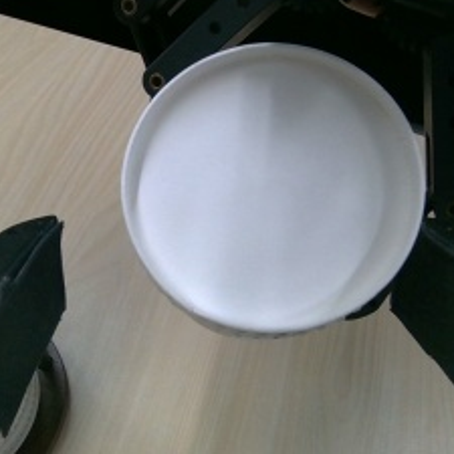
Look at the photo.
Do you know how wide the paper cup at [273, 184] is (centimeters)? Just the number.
6.1
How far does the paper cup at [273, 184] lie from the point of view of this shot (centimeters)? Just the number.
9.2
